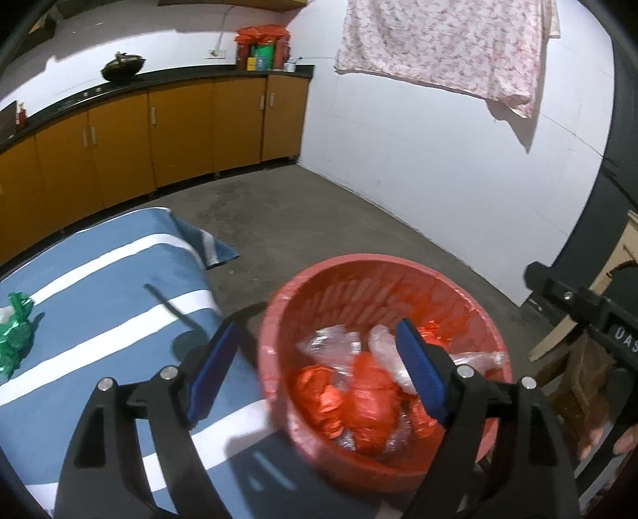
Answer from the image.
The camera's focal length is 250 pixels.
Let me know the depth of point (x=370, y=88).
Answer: 119.4 cm
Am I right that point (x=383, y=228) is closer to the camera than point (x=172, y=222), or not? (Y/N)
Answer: N
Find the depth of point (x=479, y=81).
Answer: 72.3 cm
